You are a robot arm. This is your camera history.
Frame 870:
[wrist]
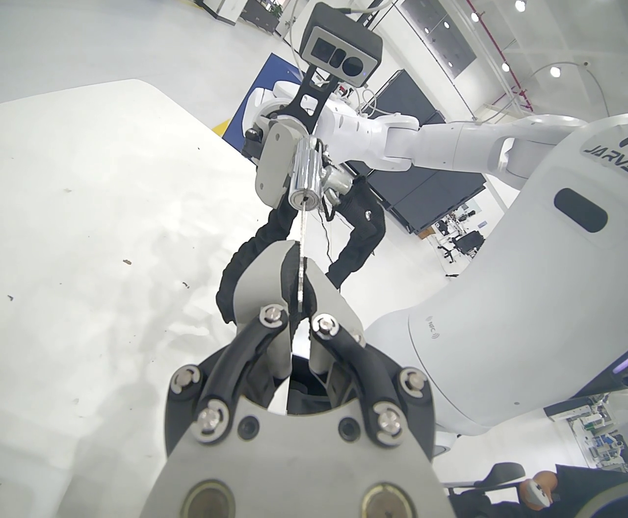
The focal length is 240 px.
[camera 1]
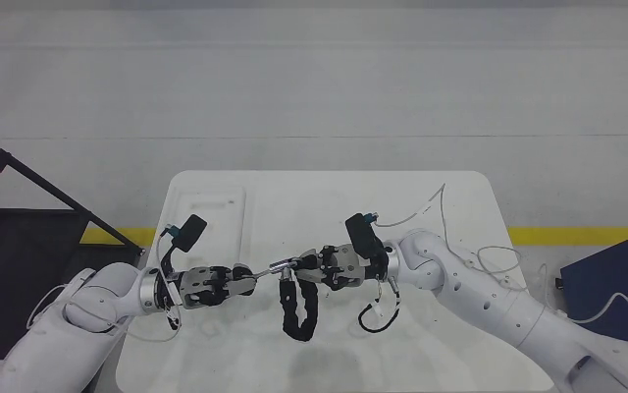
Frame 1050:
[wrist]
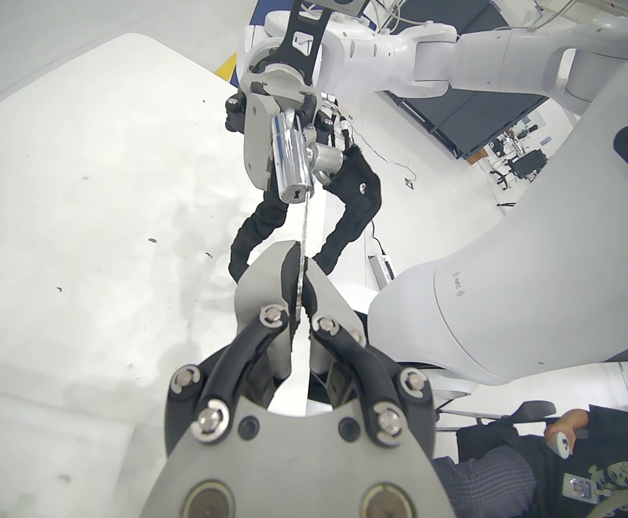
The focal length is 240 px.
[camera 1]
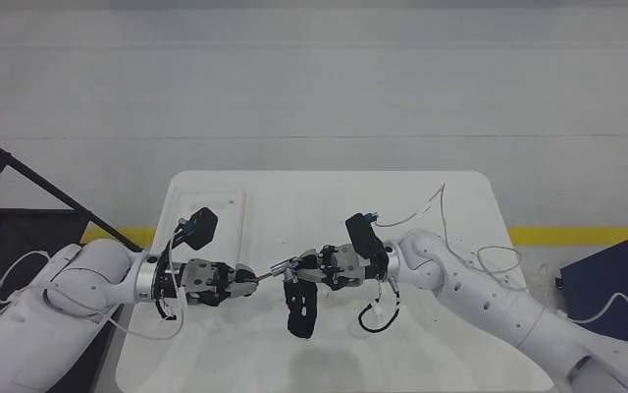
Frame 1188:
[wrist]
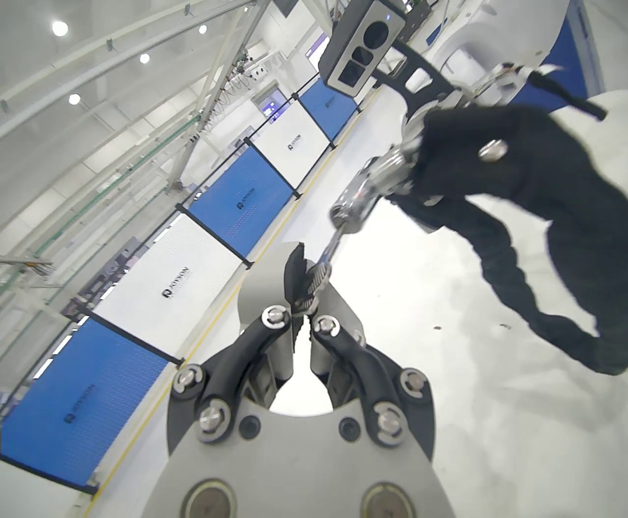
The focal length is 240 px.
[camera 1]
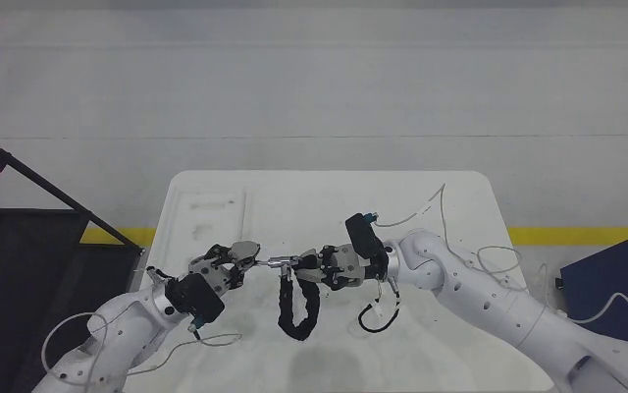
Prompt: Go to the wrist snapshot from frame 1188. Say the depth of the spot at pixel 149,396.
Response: 224.8 cm.

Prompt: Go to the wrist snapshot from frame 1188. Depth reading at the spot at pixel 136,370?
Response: 222.7 cm.

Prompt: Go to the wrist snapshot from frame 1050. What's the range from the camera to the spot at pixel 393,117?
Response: 324.6 cm.

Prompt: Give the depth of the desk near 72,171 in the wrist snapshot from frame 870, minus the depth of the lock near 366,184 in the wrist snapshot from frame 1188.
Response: 19.7 cm.

